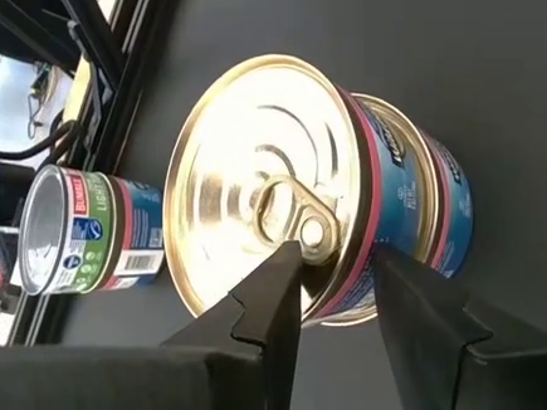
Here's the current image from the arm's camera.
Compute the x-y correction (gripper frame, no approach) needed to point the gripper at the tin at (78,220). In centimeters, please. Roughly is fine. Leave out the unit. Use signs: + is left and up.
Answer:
15, -5
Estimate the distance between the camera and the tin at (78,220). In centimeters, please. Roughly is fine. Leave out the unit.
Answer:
25
